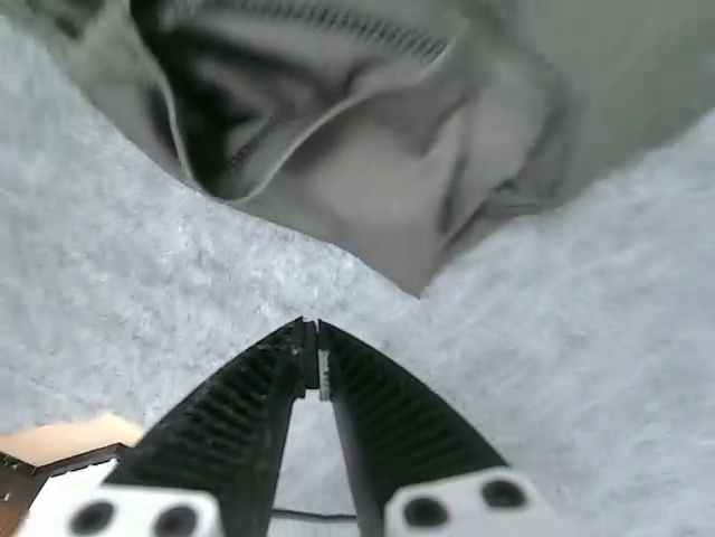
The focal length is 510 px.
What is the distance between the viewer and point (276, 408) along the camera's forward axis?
10.4 cm

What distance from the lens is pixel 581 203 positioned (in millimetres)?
172

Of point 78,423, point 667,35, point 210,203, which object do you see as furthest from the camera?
point 78,423

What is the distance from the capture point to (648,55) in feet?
0.477

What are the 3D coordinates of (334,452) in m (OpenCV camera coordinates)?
(-0.008, 0.092, 0.246)

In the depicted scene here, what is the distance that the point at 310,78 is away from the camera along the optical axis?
6.15 inches

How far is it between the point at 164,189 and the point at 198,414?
10.8cm

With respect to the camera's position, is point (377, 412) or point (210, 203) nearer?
point (377, 412)

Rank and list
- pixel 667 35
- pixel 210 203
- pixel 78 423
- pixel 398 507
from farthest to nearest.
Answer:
pixel 78 423, pixel 210 203, pixel 667 35, pixel 398 507

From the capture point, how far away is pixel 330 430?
238 mm

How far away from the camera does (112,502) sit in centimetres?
7.4

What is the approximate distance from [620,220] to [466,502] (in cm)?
13.3

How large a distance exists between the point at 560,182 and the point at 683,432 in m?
0.140

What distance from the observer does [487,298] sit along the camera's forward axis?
0.641 ft

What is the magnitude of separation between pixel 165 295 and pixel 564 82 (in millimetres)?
163

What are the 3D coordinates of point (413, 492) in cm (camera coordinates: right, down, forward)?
(0.9, 3.5, 7.7)

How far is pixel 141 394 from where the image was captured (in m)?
0.236

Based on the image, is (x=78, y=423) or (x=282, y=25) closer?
(x=282, y=25)

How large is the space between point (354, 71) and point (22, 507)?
0.280 m

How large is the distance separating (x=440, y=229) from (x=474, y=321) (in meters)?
0.047

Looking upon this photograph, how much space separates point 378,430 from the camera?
9.5 centimetres

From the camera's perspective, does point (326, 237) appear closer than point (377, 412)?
No

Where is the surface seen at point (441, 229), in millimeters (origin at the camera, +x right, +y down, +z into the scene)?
(31, -11, 176)
